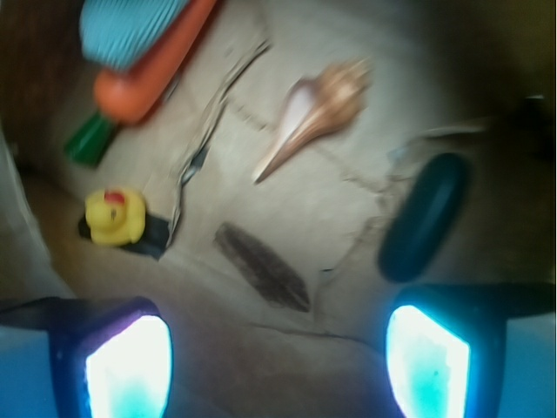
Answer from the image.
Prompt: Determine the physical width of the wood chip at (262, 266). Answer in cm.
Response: 2.3 centimetres

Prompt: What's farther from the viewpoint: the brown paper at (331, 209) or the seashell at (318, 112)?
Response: The brown paper

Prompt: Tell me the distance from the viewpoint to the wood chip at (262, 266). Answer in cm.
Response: 16.6 centimetres

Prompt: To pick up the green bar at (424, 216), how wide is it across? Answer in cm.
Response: 2.6 centimetres

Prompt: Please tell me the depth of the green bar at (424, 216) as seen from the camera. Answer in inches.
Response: 5.5 inches

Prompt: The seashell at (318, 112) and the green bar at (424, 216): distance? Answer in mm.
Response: 73 millimetres

